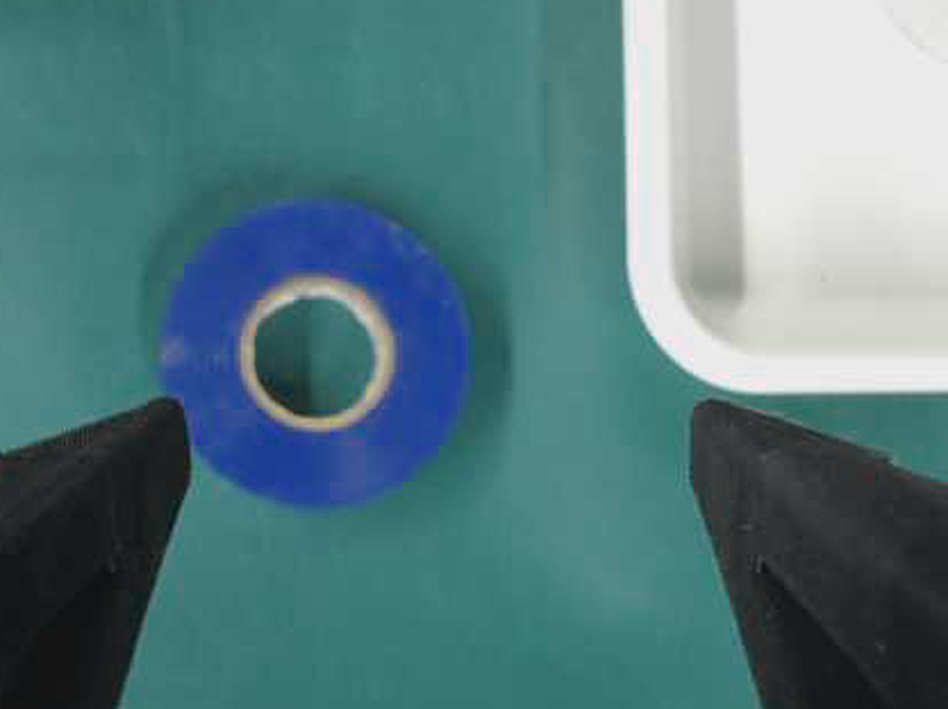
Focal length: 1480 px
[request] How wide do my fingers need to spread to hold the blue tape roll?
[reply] 7.3 centimeters
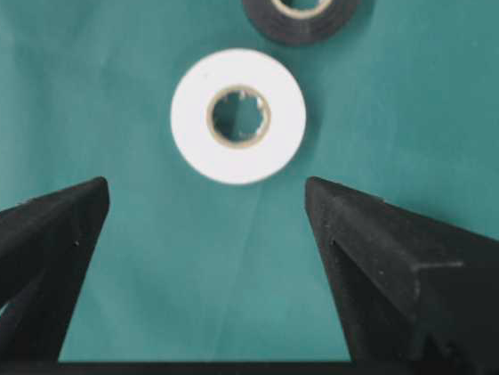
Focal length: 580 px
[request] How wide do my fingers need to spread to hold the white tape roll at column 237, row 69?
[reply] 7.4 centimeters
